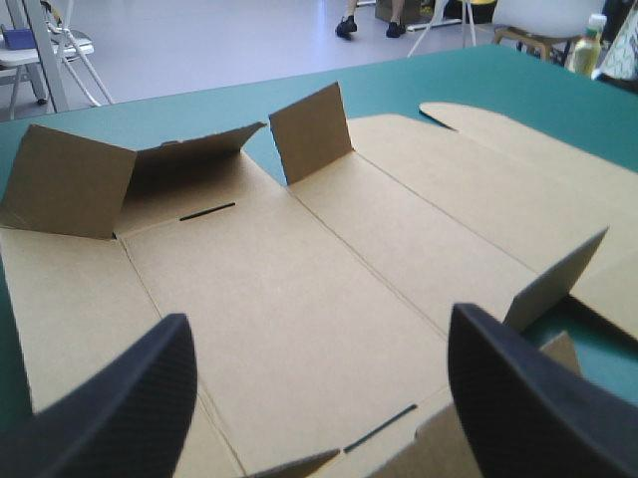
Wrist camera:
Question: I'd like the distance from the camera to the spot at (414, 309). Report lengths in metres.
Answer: 0.402 metres

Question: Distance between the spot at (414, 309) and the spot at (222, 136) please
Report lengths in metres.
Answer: 0.264 metres

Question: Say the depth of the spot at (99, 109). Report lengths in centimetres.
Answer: 70.8 centimetres

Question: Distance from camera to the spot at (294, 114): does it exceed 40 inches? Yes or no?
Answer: no

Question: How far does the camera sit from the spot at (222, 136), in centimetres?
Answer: 51.7 centimetres

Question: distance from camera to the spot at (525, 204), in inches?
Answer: 20.8 inches

